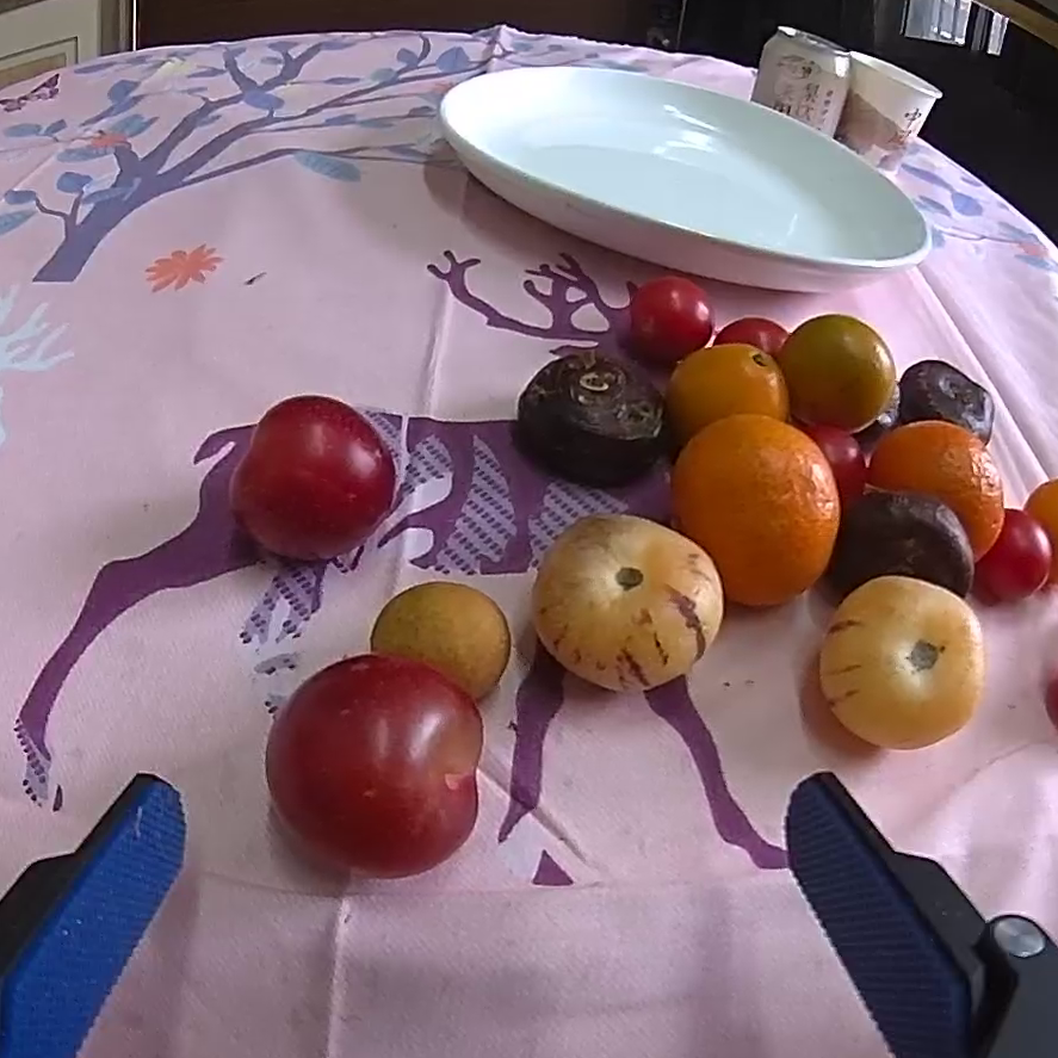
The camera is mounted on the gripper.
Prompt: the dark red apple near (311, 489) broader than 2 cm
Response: yes

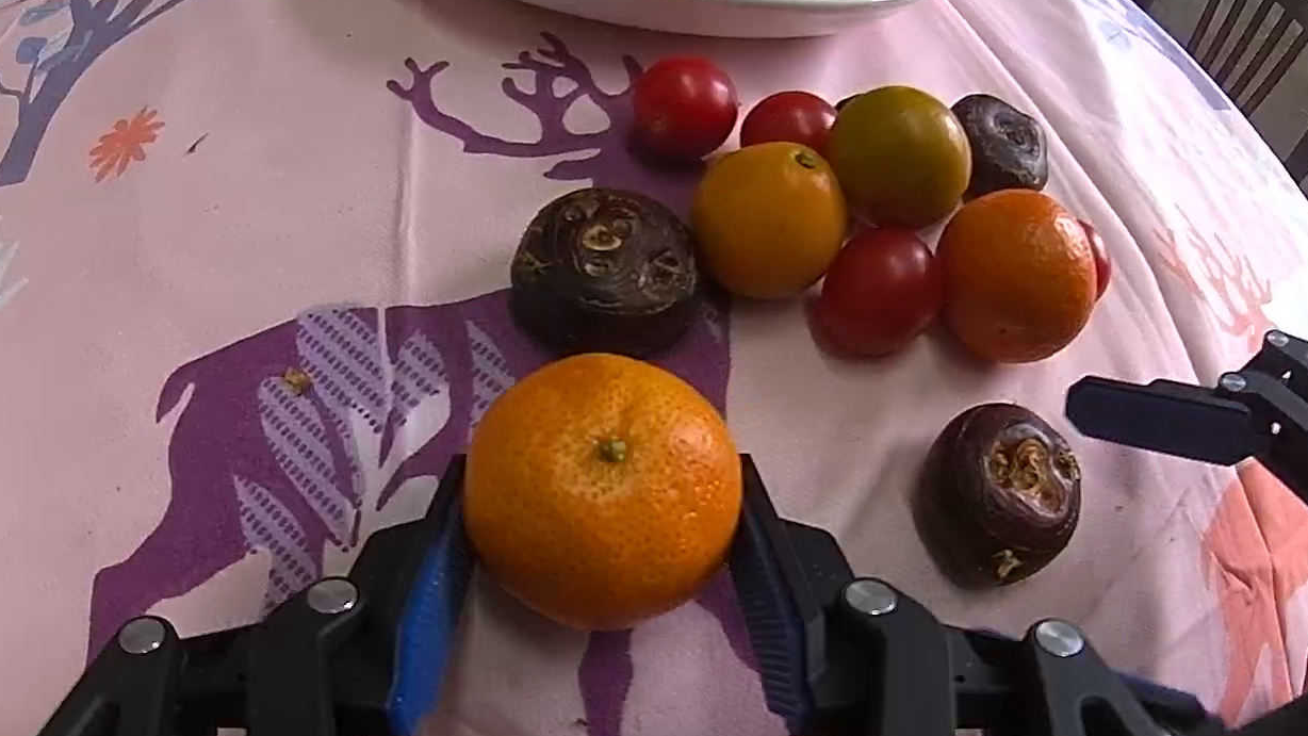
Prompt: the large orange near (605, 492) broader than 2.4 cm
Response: yes

